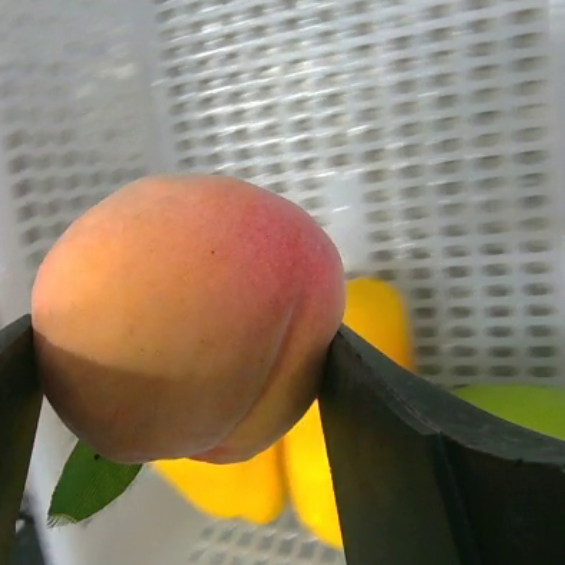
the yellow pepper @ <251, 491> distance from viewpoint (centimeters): 25.3
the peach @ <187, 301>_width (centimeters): 6.7
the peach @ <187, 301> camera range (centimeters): 11.1
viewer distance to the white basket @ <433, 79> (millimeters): 246
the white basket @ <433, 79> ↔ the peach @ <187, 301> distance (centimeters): 19.2
